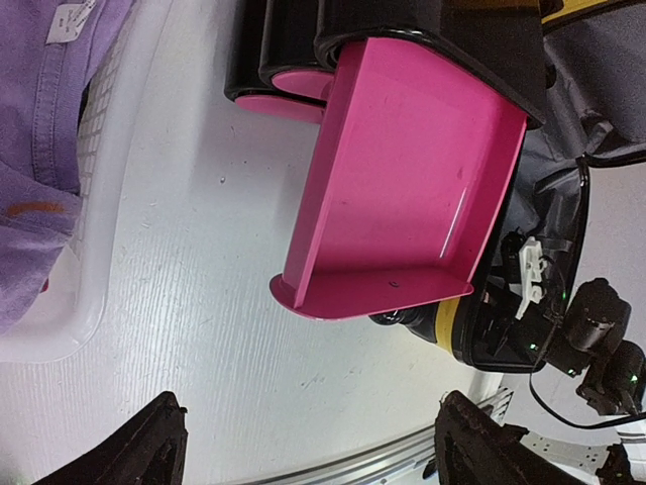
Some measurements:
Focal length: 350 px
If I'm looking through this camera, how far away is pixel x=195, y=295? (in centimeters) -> Close to 26.9 centimeters.
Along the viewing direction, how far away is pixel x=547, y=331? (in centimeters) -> It's 32.3 centimeters away.
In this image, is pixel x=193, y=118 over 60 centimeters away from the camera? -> No
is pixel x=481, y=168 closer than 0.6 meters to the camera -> Yes
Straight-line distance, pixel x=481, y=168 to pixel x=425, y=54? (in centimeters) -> Roughly 11.5 centimeters in a straight line.
